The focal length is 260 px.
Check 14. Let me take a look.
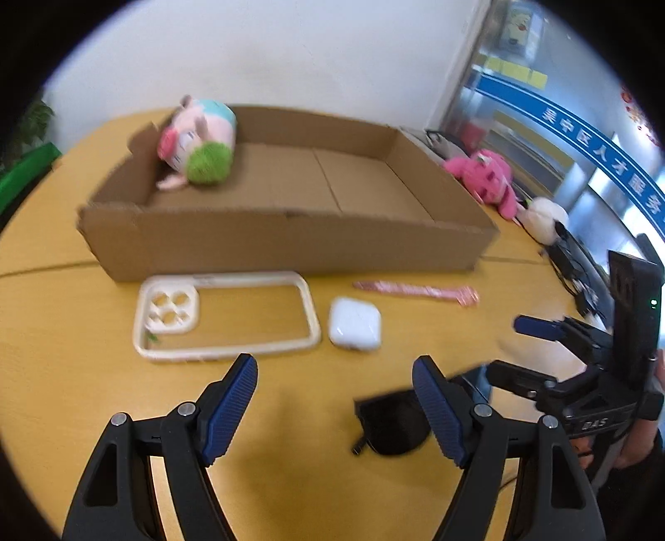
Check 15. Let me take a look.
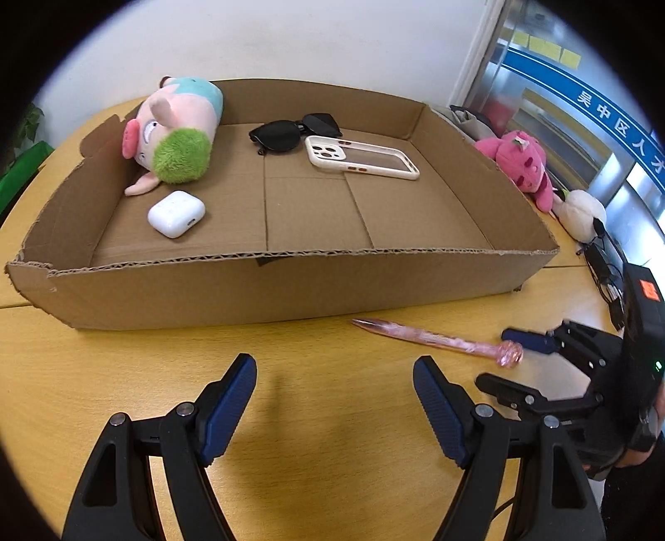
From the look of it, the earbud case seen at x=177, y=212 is 17 cm from the camera.
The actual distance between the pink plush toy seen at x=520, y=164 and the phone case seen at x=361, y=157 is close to 38 cm.
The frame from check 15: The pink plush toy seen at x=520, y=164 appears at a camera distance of 39 cm.
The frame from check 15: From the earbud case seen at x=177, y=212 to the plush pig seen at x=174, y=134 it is 8 cm.
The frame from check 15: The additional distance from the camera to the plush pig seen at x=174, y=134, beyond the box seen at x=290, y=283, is 5 cm.
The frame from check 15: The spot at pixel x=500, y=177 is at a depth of 24 cm.
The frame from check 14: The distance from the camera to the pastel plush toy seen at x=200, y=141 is 24 cm.
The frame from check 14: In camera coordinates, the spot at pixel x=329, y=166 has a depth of 42 cm.
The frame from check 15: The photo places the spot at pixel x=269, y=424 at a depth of 13 cm.
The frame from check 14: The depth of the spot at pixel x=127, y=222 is 13 cm.
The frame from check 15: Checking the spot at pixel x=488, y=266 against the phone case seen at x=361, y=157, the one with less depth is the spot at pixel x=488, y=266.
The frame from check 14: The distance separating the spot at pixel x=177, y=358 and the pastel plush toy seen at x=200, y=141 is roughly 25 cm.
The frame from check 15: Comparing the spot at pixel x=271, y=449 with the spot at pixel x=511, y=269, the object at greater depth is the spot at pixel x=511, y=269.
